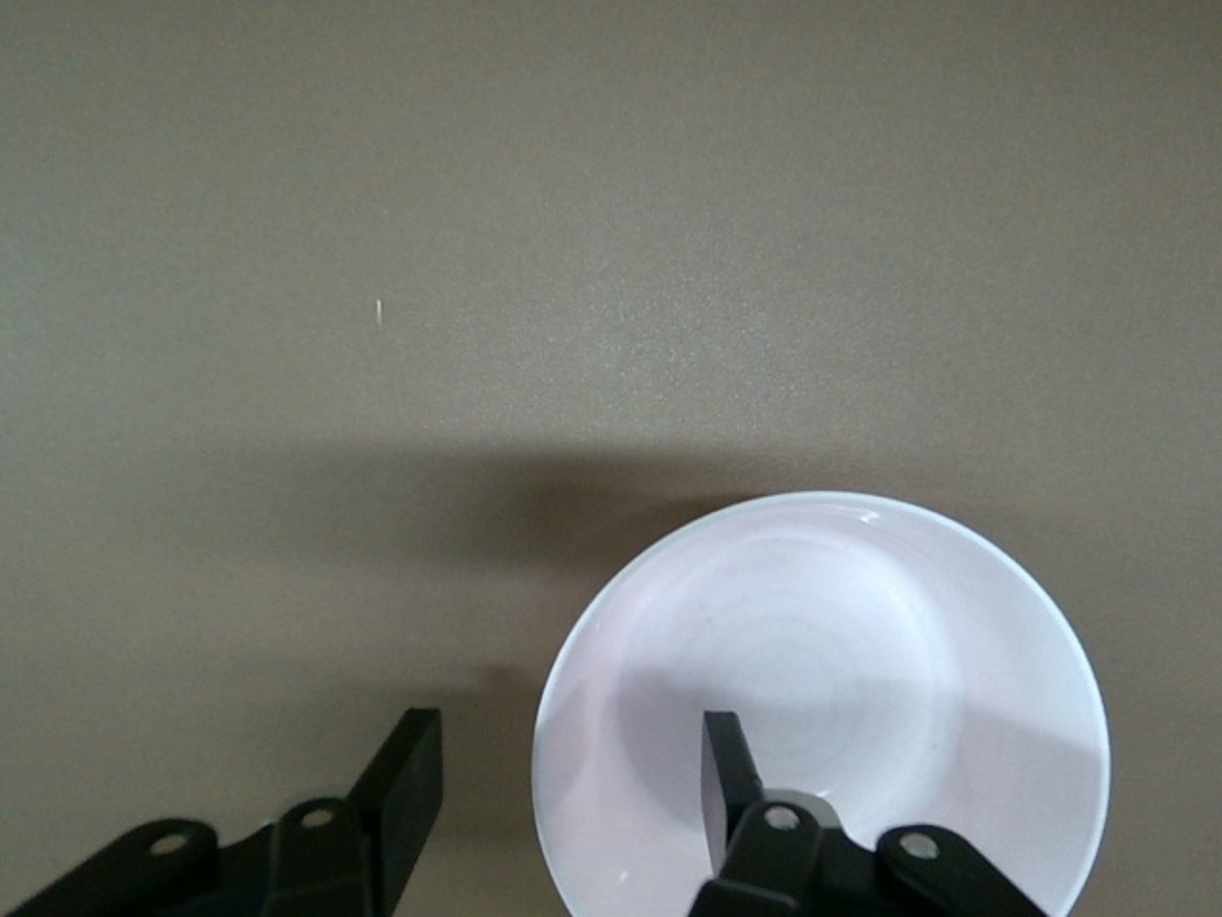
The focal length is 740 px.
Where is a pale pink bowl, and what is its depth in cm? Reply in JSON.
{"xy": [860, 669], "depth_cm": 19.4}
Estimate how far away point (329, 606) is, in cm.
19.7
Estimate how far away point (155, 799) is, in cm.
20.0
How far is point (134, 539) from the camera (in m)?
0.196
